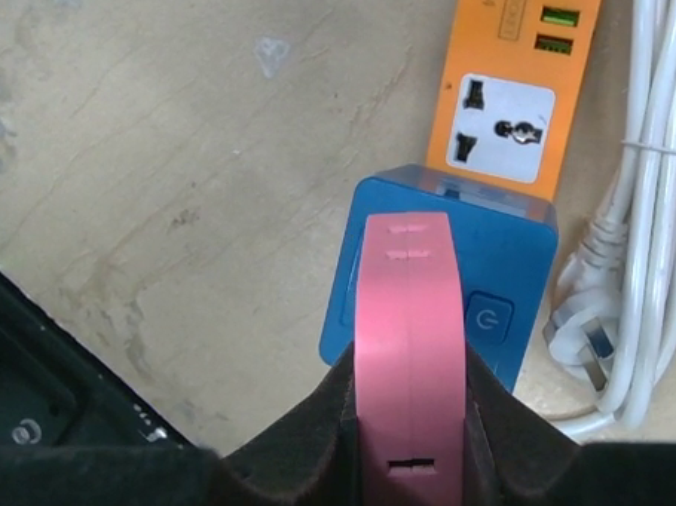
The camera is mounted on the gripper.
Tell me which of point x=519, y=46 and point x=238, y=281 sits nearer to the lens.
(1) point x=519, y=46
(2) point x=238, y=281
(1)
